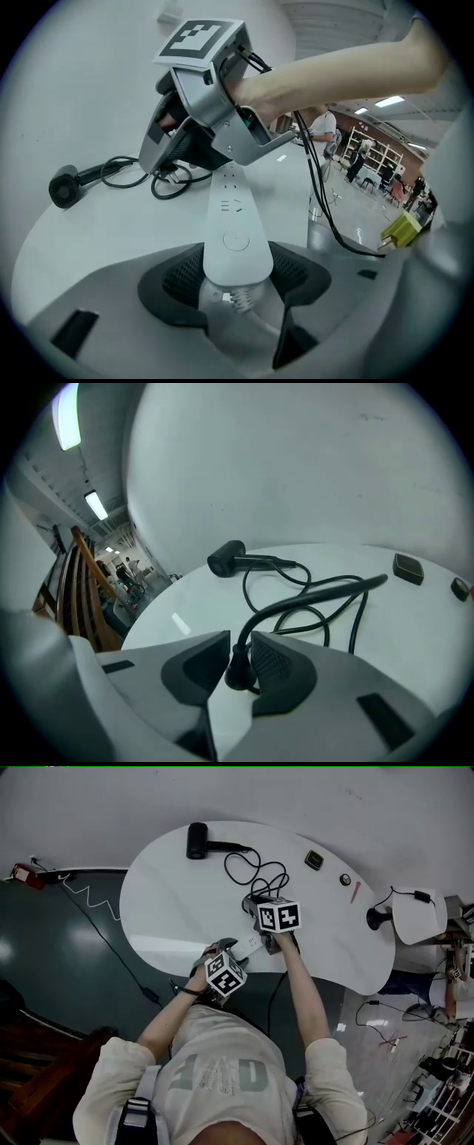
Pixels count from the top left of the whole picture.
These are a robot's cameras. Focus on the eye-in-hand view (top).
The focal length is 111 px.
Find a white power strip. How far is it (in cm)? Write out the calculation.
Pixel: (236, 223)
Edges: (205, 234), (260, 219)
Size in pixels = sqrt((260 - 205)**2 + (234 - 219)**2) = 57 px
Actual size ~ 5.1 cm
Depth = focal length * actual size / size in pixels = 111 * 5.1 / 57 = 9.9 cm
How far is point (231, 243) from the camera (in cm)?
8.3
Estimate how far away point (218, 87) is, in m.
0.07
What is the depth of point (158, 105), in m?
0.08
